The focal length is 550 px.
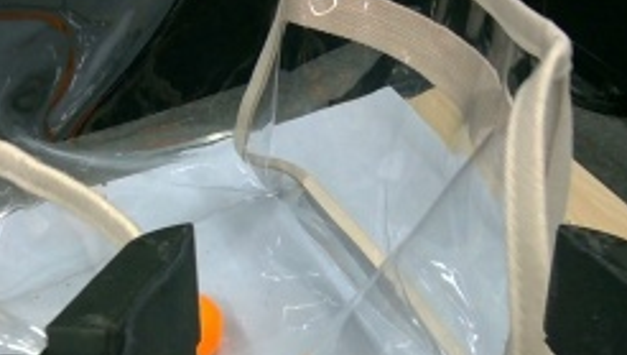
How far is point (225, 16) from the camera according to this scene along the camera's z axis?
0.952ft

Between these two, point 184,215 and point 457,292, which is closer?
point 457,292

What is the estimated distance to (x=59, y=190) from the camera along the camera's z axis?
0.490ft

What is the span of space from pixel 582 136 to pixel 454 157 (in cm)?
112.4

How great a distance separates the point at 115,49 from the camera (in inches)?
10.38

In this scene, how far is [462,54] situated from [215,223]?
0.199 m

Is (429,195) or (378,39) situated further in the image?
(429,195)

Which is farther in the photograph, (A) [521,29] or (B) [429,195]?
(B) [429,195]

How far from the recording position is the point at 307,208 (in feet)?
1.261

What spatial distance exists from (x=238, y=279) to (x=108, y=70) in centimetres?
14.5

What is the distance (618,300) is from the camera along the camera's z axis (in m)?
0.079

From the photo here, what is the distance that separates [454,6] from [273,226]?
0.620ft

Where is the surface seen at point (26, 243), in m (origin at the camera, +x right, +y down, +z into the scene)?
(-0.181, 0.042, 0.350)

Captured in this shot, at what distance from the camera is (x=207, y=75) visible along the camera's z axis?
30.8cm

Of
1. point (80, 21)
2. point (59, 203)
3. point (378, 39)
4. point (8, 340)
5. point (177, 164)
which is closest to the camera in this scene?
point (59, 203)

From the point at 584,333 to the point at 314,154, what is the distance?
0.339 meters

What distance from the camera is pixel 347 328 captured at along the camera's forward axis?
0.320m

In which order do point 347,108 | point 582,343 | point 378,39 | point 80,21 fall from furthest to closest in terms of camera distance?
point 347,108 > point 378,39 > point 80,21 > point 582,343

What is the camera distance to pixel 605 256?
0.278 ft

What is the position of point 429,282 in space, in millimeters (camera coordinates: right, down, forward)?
(73, 66, 340)

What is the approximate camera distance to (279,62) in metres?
0.322

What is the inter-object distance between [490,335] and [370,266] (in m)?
0.084

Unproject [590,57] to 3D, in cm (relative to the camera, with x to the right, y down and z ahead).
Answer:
(72.1, -31.0, 145.5)
